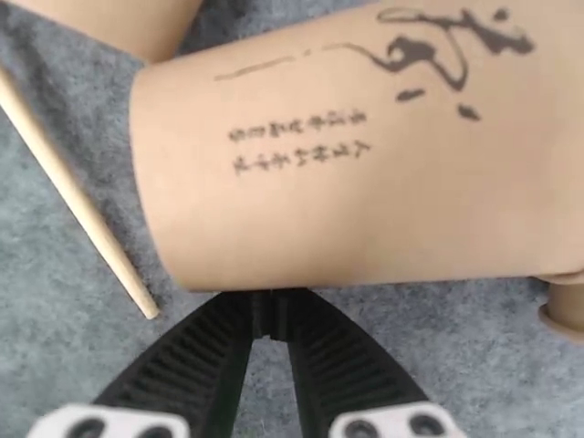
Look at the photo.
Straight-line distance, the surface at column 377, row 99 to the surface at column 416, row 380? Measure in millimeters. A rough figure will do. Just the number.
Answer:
110
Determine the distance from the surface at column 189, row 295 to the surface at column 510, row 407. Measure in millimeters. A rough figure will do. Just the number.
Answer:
122
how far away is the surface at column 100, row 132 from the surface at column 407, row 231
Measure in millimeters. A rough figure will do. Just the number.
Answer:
92
